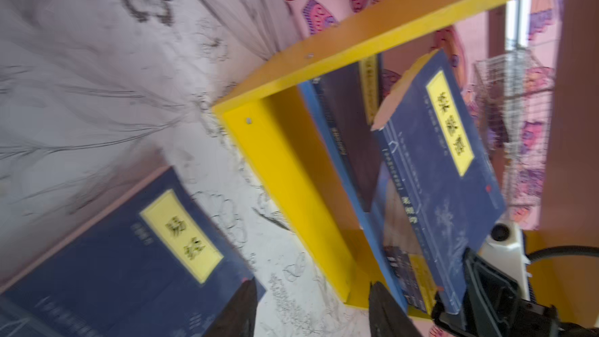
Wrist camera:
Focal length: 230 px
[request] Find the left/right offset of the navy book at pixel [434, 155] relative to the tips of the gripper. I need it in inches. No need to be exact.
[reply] Right 4 in
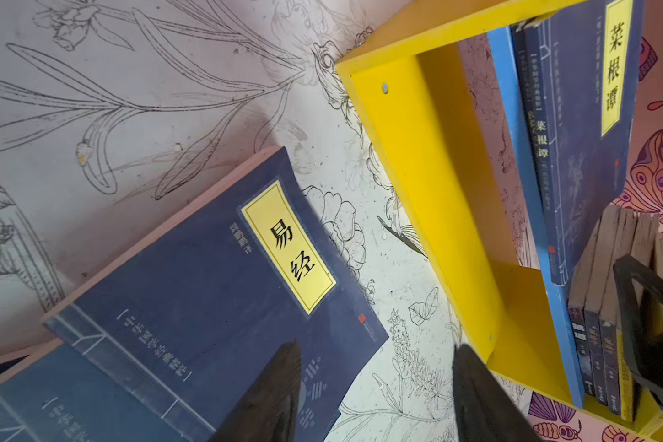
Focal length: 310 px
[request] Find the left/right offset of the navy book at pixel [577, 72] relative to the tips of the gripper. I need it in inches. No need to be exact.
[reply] Right 5 in
